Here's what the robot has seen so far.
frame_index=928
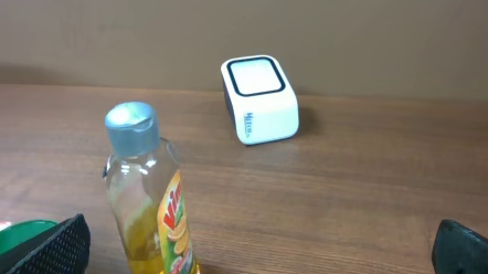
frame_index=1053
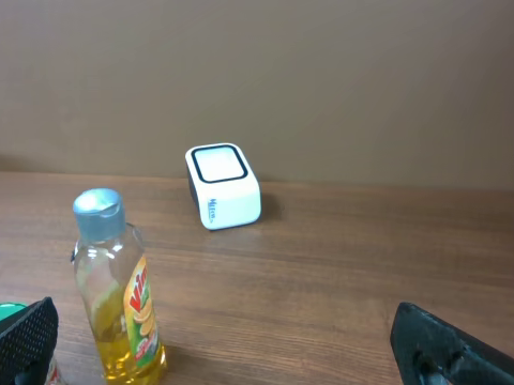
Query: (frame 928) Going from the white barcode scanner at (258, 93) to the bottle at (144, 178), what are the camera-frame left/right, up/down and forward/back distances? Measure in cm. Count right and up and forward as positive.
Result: [-7.1, -6.3, -26.9]
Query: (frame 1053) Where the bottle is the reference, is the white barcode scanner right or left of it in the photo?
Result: right
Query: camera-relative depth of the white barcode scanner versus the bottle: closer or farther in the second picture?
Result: farther
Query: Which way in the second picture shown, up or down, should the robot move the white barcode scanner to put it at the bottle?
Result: down
